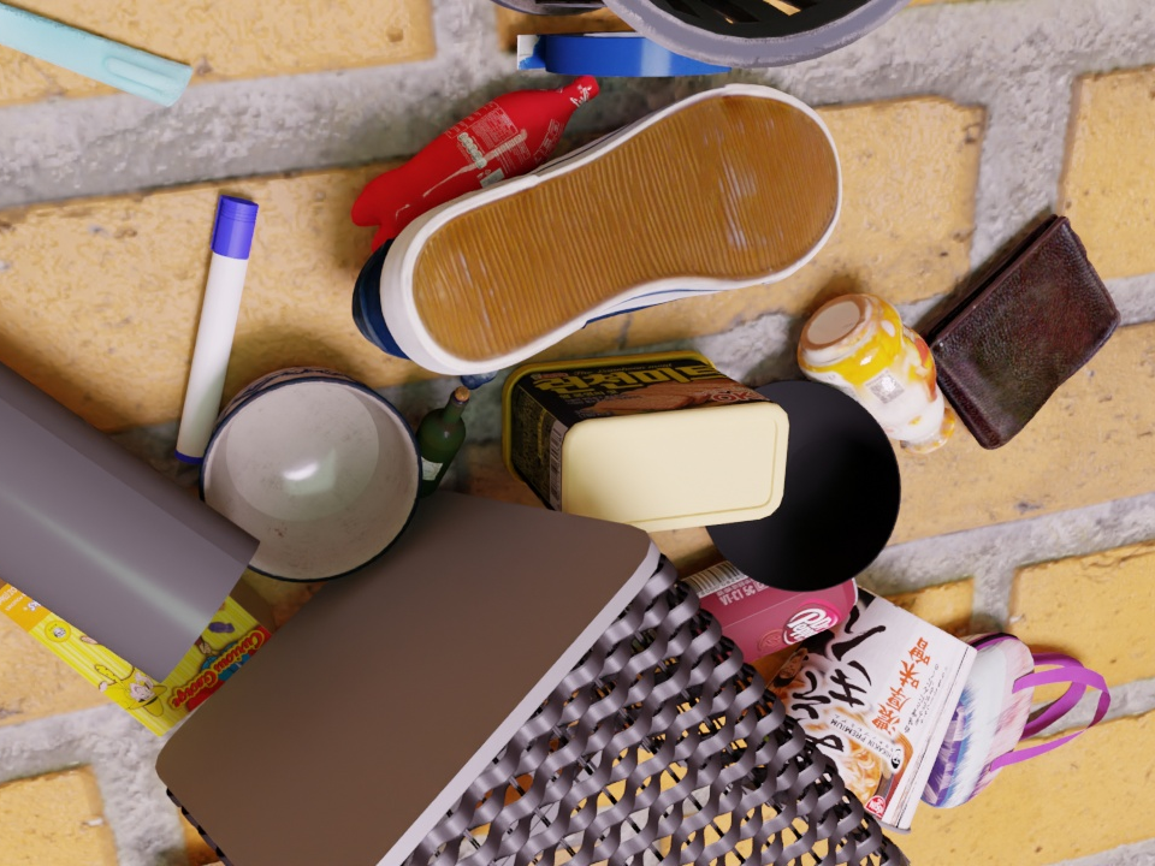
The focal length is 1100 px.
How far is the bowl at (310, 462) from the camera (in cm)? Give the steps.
Edge pixels: (199, 476), (420, 476)
True size ≈ 11.9 cm
Size in the image = 420 - 199 = 221 px
Depth = focal length · true size / size in the image = 1100 · 11.9 / 221 = 59.2 cm
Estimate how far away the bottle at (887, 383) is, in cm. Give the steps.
Edge pixels: (807, 319), (955, 430)
True size ≈ 11.0 cm
Size in the image = √((955 - 807)² + (430 - 319)²) = 185 px
Depth = focal length · true size / size in the image = 1100 · 11.0 / 185 = 65.4 cm
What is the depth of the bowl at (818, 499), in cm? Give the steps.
Edge pixels: (842, 391), (773, 587)
True size ≈ 12.5 cm
Size in the image = √((842 - 773)² + (587 - 391)²) = 208 px
Depth = focal length · true size / size in the image = 1100 · 12.5 / 208 = 66.1 cm
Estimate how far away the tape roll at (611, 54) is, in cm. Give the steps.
Edge pixels: (518, 67), (731, 69)
True size ≈ 10.4 cm
Size in the image = √((731 - 518)² + (69 - 67)²) = 213 px
Depth = focal length · true size / size in the image = 1100 · 10.4 / 213 = 53.7 cm
